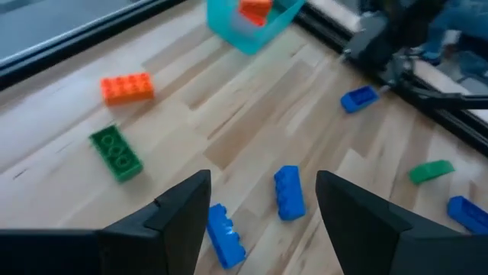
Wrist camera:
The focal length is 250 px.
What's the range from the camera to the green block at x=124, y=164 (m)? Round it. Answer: 0.28 metres.
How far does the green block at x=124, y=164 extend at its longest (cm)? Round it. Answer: 7 centimetres.
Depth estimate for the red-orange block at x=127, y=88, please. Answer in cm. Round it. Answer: 33 centimetres.
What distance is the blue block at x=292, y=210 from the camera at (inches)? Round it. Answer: 12 inches.
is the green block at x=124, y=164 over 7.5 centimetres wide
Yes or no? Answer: No.
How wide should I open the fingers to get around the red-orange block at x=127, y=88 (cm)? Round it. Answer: 4 centimetres.
